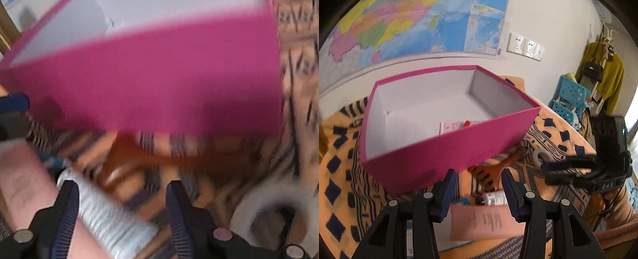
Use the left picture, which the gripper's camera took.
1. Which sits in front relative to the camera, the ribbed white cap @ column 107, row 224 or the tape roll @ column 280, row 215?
The closer one is the tape roll.
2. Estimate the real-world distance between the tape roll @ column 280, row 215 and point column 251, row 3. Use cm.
~28.1 centimetres
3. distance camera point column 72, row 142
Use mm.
Roughly 269 millimetres.
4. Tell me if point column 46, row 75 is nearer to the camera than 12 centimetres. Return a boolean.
False
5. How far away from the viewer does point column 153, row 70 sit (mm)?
It's 161 millimetres away.
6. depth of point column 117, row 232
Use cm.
Around 16.5 centimetres.
